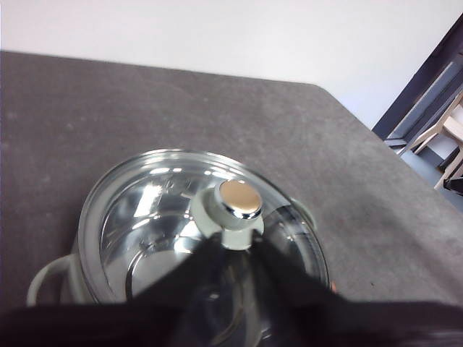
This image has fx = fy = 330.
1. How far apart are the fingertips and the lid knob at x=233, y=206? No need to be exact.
14 cm
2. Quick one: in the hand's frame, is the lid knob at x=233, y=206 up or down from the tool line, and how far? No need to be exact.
down by 5 cm
